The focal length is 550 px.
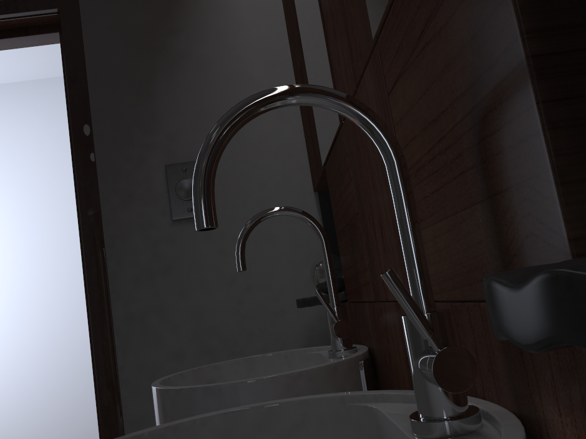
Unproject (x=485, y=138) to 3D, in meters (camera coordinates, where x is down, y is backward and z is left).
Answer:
(-0.06, -0.41, -0.14)

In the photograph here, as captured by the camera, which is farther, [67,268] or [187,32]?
[67,268]

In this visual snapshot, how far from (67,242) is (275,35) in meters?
2.01

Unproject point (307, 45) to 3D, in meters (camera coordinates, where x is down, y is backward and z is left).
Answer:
(-0.39, -1.24, -0.03)

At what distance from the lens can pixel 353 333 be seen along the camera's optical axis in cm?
123

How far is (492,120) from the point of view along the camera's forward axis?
0.39m

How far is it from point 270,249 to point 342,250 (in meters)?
0.41

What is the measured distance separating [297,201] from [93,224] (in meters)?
0.58

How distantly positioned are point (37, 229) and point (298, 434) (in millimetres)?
2886

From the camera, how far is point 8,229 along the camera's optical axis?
3.11 m

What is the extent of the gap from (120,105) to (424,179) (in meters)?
1.26

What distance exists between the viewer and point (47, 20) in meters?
1.70

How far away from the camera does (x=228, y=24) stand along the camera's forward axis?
65.7 inches

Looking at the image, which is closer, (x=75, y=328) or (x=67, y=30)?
(x=67, y=30)

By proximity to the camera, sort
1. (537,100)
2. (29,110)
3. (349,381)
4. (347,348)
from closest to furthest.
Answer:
1. (537,100)
2. (349,381)
3. (347,348)
4. (29,110)

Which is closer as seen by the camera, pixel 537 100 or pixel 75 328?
pixel 537 100

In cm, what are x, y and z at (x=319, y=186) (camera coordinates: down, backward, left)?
(-9, -153, -7)

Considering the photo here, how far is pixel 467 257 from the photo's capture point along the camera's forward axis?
480 millimetres

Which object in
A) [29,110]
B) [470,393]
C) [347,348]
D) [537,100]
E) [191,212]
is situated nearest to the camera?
[537,100]

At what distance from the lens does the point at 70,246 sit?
3.11 meters

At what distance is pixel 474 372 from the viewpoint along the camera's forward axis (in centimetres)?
41

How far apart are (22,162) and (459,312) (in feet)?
10.4

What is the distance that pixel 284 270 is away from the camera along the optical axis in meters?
1.57
